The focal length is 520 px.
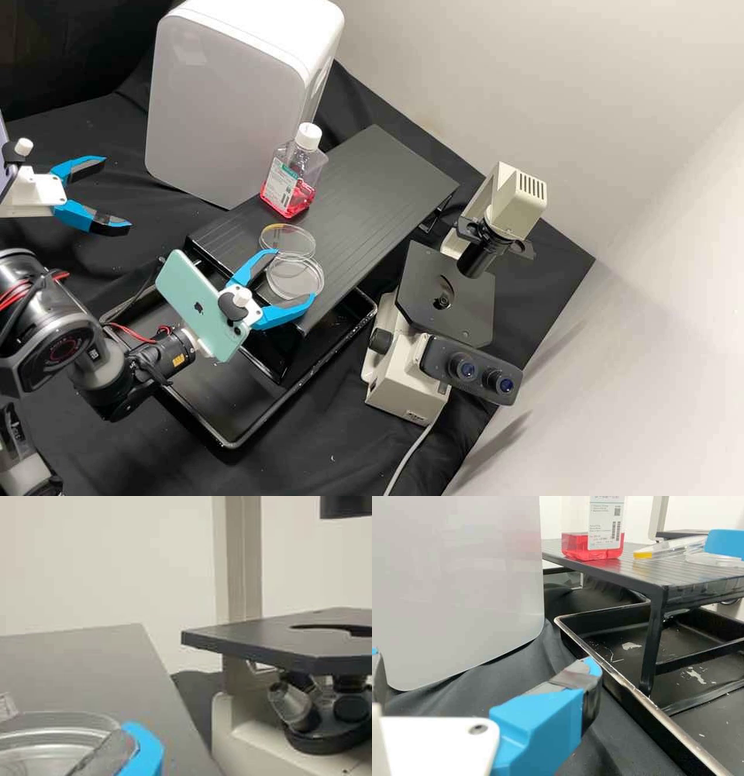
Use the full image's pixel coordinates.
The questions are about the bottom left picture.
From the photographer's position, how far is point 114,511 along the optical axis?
32.41 inches

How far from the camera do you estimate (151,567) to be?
829 millimetres

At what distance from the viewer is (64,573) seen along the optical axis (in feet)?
2.785

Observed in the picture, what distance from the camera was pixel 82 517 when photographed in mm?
831

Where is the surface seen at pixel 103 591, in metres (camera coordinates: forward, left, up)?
(0.847, 0.133, 0.071)

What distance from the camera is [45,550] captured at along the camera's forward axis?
0.847 meters

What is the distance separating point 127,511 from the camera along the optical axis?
2.693 ft

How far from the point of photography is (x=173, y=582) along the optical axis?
83.0 centimetres

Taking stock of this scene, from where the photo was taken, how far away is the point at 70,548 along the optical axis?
841 mm

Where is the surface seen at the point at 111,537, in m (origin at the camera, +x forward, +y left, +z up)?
(0.829, 0.115, 0.152)

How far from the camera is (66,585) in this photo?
852 mm

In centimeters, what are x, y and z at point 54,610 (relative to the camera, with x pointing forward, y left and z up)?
(86.4, 21.8, 4.1)
